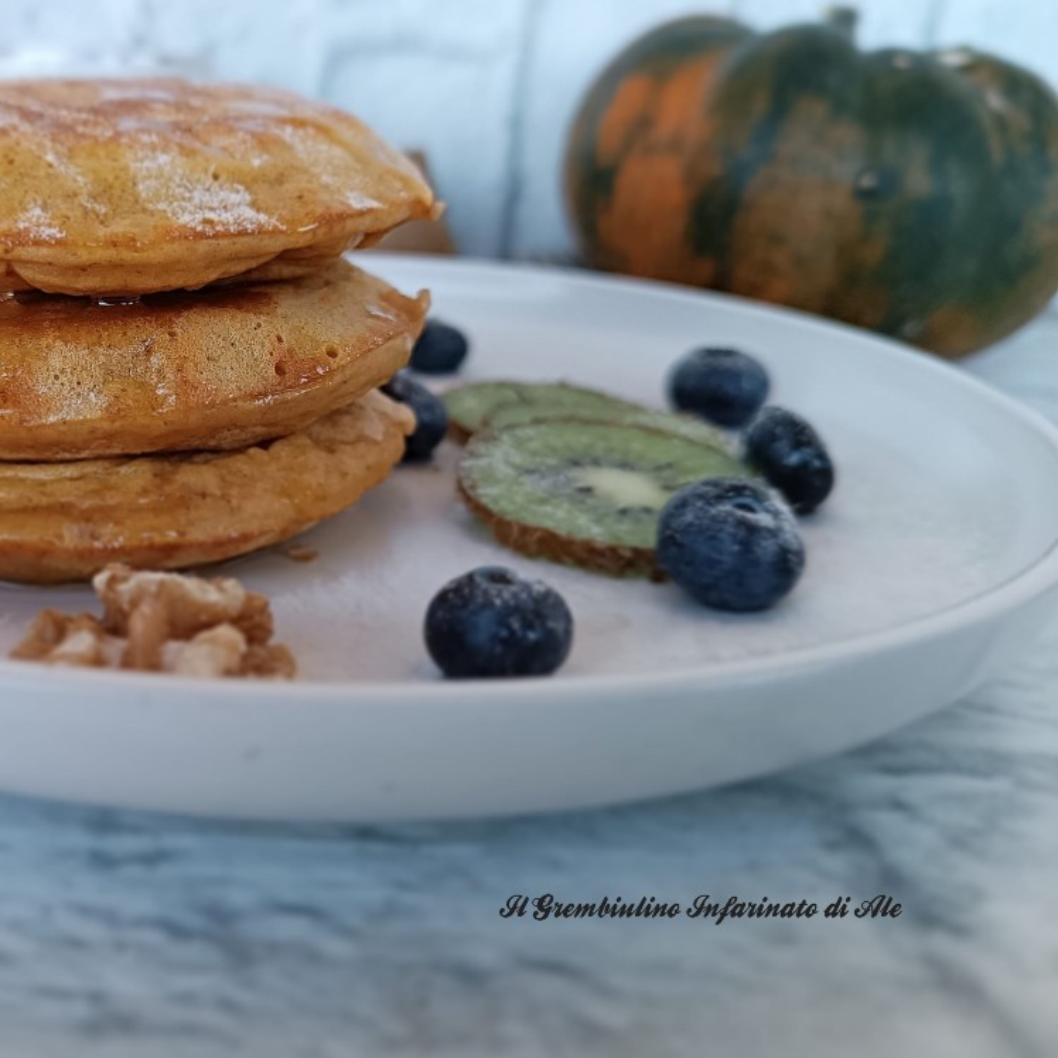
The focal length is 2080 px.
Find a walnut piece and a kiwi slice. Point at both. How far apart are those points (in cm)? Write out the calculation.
Walnut piece: at (163, 628), depth ≈ 22.4 cm
Kiwi slice: at (582, 487), depth ≈ 28.7 cm
Gap in the image plane ≈ 5.2 cm
Depth gap = 28.7 - 22.4 = 6.3 cm
Total distance = √(gap in the image plane² + depth gap²) = √(5.2² + 6.3²) = 8.2 cm
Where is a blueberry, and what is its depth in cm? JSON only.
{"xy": [497, 625], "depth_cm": 22.7}
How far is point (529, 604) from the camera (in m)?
0.230
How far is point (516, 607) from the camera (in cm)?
22.8
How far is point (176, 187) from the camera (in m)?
0.246
